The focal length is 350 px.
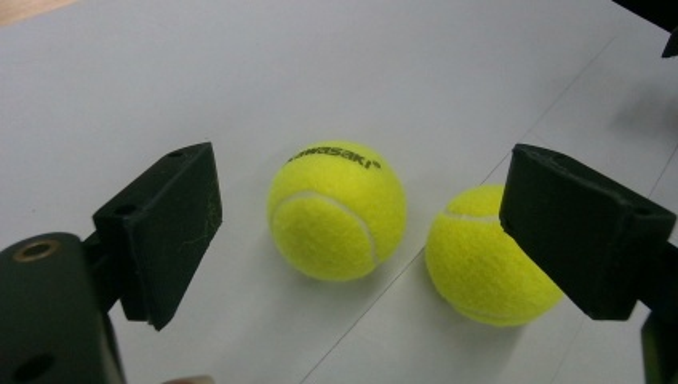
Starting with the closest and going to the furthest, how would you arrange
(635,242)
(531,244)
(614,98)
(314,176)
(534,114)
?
1. (635,242)
2. (531,244)
3. (314,176)
4. (534,114)
5. (614,98)

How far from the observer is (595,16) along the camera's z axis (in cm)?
35.8

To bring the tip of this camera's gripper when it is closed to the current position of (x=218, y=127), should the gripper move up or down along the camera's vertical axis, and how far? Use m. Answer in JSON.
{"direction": "up", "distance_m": 0.037}

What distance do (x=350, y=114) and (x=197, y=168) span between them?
0.168 meters

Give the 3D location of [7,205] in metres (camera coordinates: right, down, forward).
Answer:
(-0.173, 0.007, 0.180)

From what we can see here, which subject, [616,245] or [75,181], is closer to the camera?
[616,245]

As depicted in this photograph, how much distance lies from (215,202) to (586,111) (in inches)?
12.24

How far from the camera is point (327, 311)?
0.583 feet

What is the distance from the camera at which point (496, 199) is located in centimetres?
15.5

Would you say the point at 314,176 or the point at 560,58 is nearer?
the point at 314,176

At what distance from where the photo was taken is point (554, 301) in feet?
0.484

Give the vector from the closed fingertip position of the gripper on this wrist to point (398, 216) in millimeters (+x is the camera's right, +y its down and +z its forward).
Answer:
(22, 15, 46)

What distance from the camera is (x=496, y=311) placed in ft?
0.489

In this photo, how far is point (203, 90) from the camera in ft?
0.764

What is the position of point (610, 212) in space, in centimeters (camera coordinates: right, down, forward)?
(5.3, 0.4, 6.8)

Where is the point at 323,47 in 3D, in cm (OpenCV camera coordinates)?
(-1.2, -11.3, 26.9)

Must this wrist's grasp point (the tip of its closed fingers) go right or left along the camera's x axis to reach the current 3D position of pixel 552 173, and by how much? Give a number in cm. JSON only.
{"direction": "right", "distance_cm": 4.6}

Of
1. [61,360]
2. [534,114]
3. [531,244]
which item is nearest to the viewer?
[61,360]

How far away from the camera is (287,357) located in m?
0.165

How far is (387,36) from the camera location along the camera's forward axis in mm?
288

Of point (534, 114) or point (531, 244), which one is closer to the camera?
point (531, 244)

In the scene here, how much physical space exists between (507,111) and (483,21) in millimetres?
109

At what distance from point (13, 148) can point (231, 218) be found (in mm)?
130

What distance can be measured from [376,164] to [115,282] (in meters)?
0.108

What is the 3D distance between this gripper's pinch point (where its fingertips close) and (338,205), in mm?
34

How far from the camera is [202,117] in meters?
0.222

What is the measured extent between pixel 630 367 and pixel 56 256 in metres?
0.259
